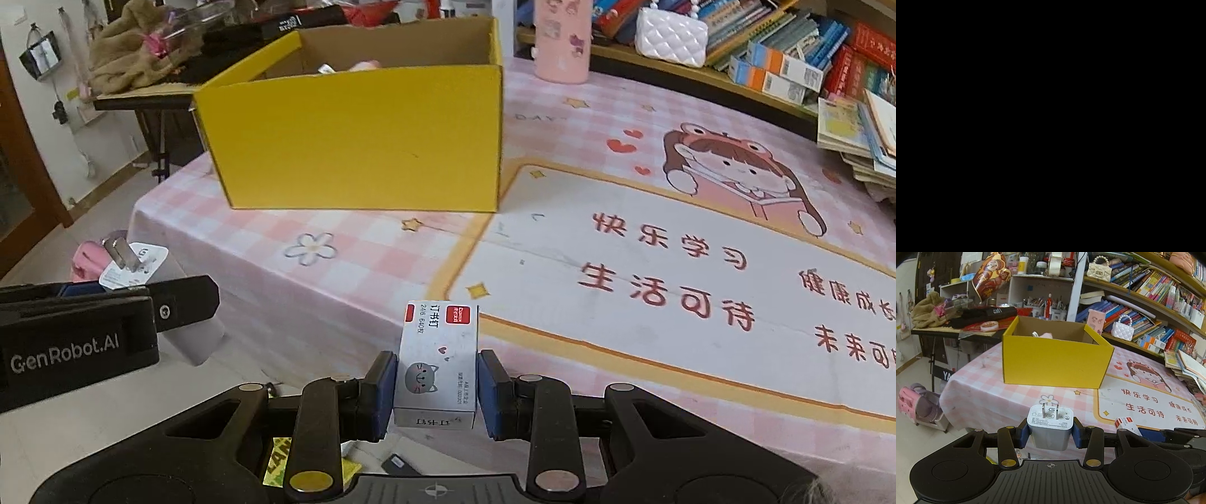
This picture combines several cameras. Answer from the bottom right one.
1. How big is the depth gap between the cluttered side desk at column 954, row 325 and the open yellow cardboard box at column 1056, row 360? (Unit: cm)
Approx. 29.4 centimetres.
2. What's the depth of the white plug charger at column 1050, row 426 in this frame? (Unit: cm)
Approx. 12.1 centimetres.
3. Next, the distance between the point at column 1085, row 348 and the open yellow cardboard box at column 1056, row 360. (Unit: cm)
Approx. 6.5 centimetres.
4. Say which is more distant from the camera: the point at column 1085, row 348 or the point at column 1096, row 338.
The point at column 1096, row 338.
5. What's the depth to the point at column 927, row 398? (Unit: cm)
Approx. 79.8 centimetres.
6. Is the point at column 1120, row 385 or the point at column 1002, row 387 the nearer one?
The point at column 1002, row 387.
